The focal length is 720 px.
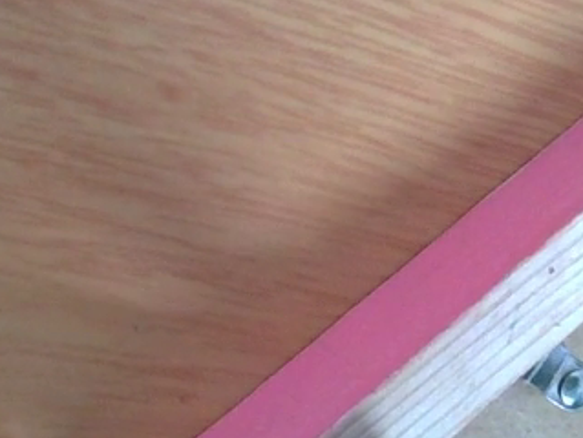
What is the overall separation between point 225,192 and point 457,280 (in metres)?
0.036

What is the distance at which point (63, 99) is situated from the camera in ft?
0.297

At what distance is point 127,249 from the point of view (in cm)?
9.7

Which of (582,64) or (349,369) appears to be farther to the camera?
(582,64)

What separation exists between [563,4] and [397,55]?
31 millimetres

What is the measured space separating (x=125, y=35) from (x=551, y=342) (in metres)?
0.074

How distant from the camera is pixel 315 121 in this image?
0.106 metres

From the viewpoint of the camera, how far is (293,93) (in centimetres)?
10.4

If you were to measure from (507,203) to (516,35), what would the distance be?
0.087 ft

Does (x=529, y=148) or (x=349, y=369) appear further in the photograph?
(x=529, y=148)

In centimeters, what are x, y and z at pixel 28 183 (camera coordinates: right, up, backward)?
(-3.4, 0.5, -9.0)

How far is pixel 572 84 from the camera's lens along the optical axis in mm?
125

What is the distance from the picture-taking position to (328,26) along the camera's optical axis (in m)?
0.105

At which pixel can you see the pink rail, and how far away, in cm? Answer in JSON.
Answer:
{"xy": [397, 314], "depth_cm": 10.8}

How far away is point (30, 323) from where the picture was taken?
0.093 meters

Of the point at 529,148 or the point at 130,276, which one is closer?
the point at 130,276

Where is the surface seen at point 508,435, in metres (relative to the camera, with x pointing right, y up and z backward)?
(0.038, -0.039, -0.132)

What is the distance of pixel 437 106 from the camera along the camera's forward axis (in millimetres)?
115

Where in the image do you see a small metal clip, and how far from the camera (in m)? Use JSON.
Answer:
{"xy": [565, 382], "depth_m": 0.127}
